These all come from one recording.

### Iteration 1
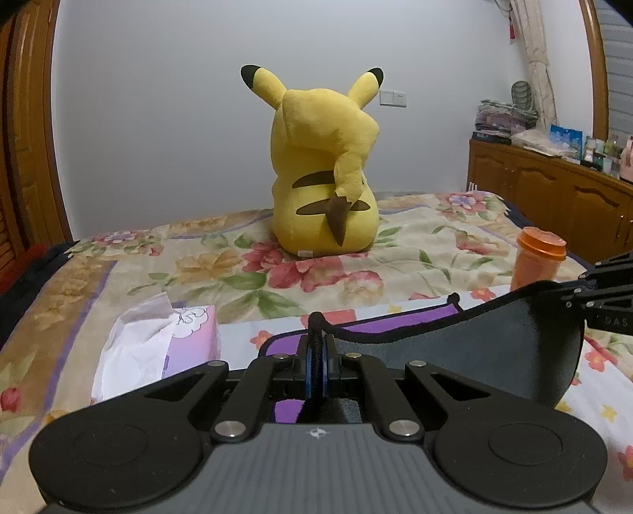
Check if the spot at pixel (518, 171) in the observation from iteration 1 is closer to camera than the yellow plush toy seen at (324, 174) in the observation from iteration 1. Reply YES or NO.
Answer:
NO

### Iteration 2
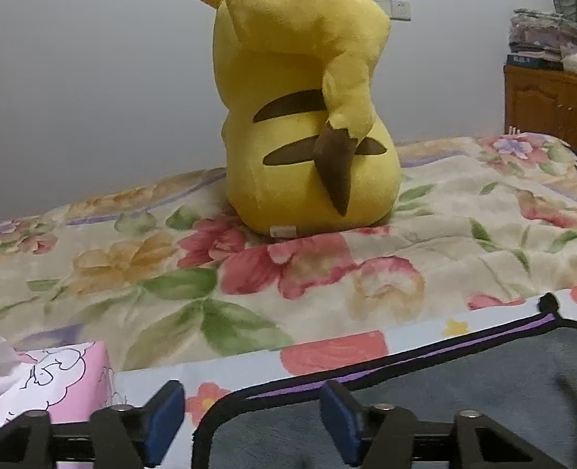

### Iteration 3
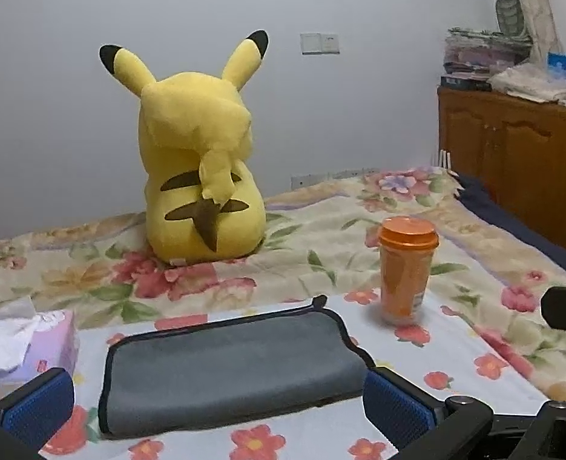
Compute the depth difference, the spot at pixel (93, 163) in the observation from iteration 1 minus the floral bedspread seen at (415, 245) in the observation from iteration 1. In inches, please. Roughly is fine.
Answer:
Looks like 20 inches.
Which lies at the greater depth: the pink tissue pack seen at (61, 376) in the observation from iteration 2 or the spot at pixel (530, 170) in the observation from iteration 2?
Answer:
I think the spot at pixel (530, 170) in the observation from iteration 2.
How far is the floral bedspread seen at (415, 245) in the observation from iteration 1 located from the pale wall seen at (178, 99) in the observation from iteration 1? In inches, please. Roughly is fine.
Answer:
approx 53 inches
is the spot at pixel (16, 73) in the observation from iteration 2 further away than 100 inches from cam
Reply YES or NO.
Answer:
NO
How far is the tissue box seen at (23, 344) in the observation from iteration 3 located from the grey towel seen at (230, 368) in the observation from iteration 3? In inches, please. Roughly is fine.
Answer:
Approximately 10 inches.
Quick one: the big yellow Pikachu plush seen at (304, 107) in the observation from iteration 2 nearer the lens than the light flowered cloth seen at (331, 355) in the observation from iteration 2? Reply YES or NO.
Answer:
NO
